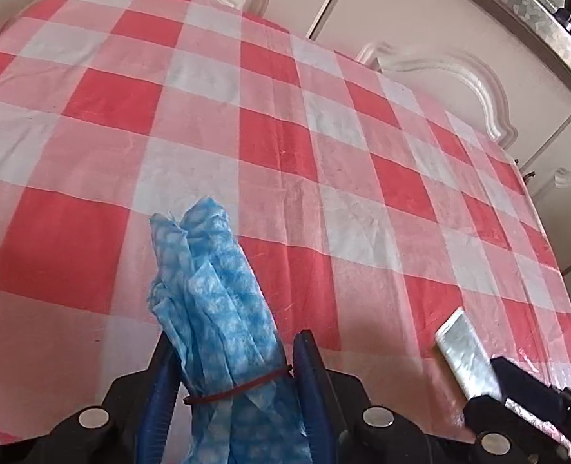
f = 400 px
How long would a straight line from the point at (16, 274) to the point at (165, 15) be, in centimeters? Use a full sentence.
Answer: The straight-line distance between the point at (16, 274) and the point at (165, 15) is 28.2 cm.
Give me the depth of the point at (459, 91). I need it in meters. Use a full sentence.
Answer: The point at (459, 91) is at a depth of 0.471 m.
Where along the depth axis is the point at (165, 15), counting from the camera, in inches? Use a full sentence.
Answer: The point at (165, 15) appears at a camera distance of 12.4 in.
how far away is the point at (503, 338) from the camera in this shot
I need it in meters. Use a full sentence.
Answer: The distance from the camera to the point at (503, 338) is 0.259 m.
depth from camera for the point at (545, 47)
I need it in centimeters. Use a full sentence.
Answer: The depth of the point at (545, 47) is 38.7 cm.
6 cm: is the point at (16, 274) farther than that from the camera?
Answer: Yep
